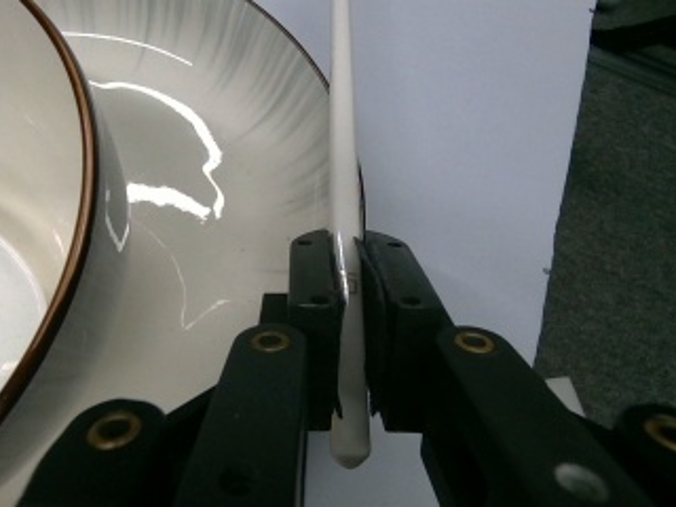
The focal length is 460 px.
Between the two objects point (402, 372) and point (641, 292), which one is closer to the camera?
point (402, 372)

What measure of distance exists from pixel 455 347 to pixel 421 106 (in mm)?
123

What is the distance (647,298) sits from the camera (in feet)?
2.877

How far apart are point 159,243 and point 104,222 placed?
0.059 m

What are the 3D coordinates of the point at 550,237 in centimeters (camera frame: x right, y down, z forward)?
(7.2, -0.5, 16.1)

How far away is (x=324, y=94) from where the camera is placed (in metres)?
0.123

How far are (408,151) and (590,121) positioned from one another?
989 millimetres

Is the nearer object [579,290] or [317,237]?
[317,237]

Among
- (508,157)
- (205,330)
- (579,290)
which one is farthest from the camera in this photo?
(579,290)

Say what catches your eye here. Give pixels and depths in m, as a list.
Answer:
- plate (282, 136): 0.138 m
- white chopstick (343, 159): 0.108 m

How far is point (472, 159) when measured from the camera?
168mm

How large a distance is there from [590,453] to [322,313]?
0.041 metres

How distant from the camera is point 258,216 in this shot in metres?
0.135

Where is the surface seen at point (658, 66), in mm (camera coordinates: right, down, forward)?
(707, -415, 1063)

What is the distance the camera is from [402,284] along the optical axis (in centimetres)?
8.4

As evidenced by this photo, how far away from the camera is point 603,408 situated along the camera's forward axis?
79.5cm

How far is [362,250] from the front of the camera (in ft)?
0.321

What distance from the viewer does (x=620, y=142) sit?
0.981 meters
